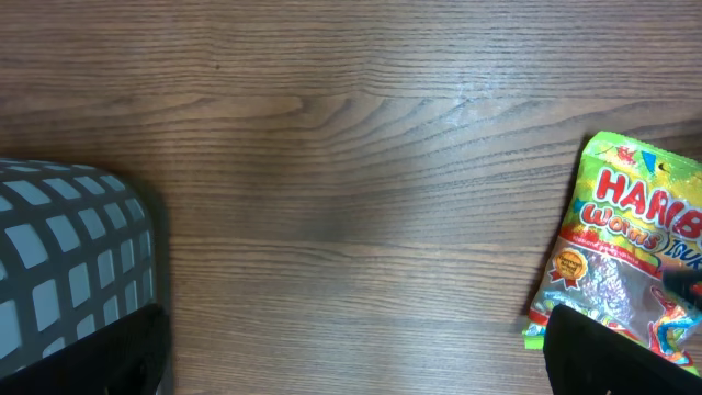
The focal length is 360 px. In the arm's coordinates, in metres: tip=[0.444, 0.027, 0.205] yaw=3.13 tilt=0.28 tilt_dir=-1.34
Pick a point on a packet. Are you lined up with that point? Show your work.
Packet: at (630, 235)
Where the gripper would land: (368, 193)
Offset right in the image ≈ 0.199 m
Offset up in the image ≈ -0.024 m
Image right, in the arm's axes = (cos(yaw), sin(yaw)) = (cos(3.13), sin(3.13)) = (-1.000, 0.012)
Image up, in the arm's axes = (-sin(yaw), cos(yaw)) = (-0.012, -1.000)
Move = offset right × image right + offset up × image up = 0.199 × (-1.000, 0.012) + (-0.024) × (-0.012, -1.000) = (-0.199, 0.026) m
New position = tip + move = (0.444, 0.027) + (-0.199, 0.026) = (0.245, 0.053) m
Length of the move = √((-0.199)² + 0.026²) = 0.201 m
Lined up (within 0.02 m)? 0.201 ≥ 0.02, so no
